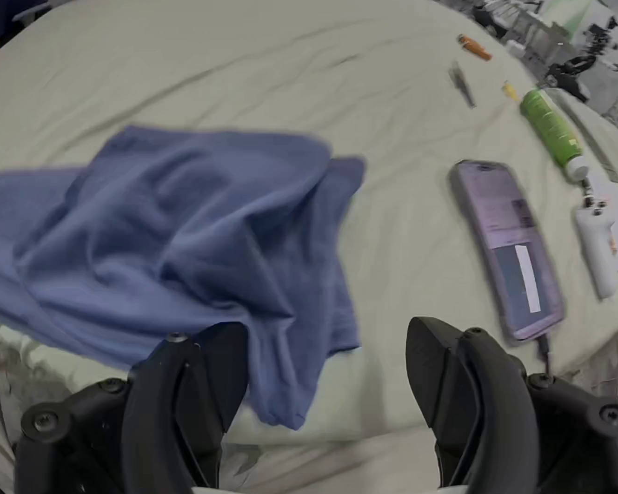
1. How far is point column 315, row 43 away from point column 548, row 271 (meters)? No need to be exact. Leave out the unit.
0.40
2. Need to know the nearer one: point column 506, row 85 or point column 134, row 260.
point column 134, row 260
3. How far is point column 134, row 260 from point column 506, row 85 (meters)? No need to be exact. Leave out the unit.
0.58
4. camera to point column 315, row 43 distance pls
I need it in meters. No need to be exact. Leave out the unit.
0.30
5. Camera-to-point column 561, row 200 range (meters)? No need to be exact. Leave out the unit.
0.22
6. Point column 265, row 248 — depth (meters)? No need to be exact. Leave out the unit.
0.17
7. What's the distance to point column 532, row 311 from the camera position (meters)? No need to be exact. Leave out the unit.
0.15
